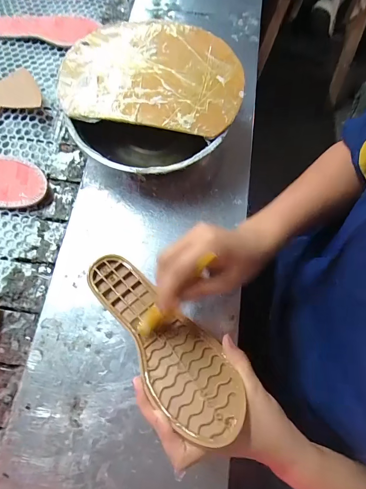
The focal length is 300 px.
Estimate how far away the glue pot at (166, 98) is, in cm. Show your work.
Opposite edges: (57, 96), (243, 96)
Physical size ≈ 26.5 cm
Apparent size = 243 − 57 = 186 px
Depth = focal length × physical size / apparent size = 300 × 26.5 / 186 = 42.7 cm
